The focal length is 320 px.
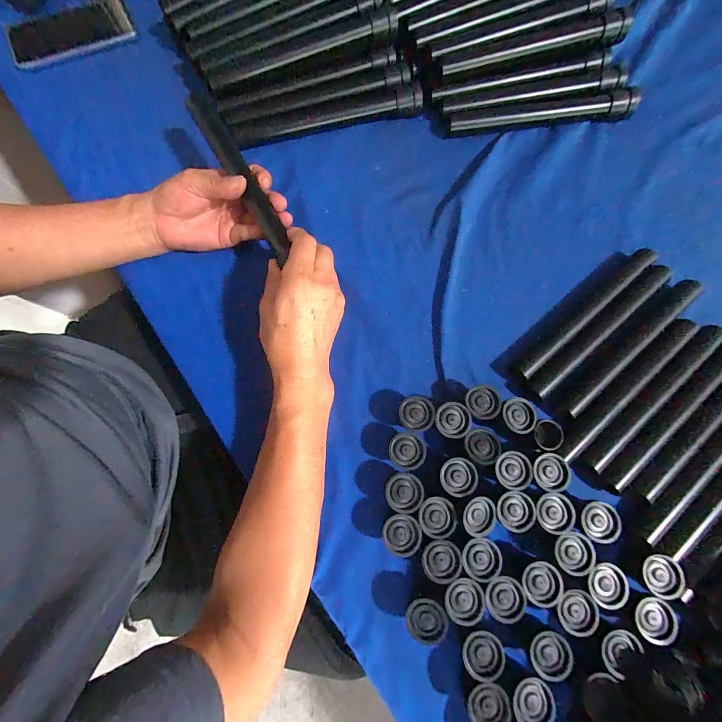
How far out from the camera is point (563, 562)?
0.949 ft

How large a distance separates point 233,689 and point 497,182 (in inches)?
21.76

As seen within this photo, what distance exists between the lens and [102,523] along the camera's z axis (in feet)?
0.826

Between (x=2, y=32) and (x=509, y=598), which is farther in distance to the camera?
(x=2, y=32)

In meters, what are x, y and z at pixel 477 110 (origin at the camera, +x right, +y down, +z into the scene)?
(0.153, -0.327, 0.415)

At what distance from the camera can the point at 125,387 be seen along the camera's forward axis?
393 mm

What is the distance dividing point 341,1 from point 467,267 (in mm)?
378

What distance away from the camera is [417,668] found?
29.6cm

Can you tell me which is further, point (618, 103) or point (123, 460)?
point (618, 103)

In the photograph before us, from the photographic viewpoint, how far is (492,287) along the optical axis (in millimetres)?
386

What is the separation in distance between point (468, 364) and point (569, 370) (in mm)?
104

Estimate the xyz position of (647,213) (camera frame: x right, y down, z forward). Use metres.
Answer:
(0.367, -0.189, 0.407)

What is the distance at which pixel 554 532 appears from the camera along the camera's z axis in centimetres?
29.2

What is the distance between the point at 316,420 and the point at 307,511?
0.076 metres

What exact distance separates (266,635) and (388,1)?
683 mm

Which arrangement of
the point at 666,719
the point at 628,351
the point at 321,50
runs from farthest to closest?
the point at 321,50 → the point at 628,351 → the point at 666,719

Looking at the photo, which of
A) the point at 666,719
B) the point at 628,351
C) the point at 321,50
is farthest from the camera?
the point at 321,50

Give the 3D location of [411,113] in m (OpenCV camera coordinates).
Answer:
(0.067, -0.327, 0.421)

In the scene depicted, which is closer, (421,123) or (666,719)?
(666,719)

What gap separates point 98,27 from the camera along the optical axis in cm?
46.8

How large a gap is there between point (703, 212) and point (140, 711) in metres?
0.714

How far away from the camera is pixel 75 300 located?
0.786 m

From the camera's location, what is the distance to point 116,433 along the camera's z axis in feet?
1.100
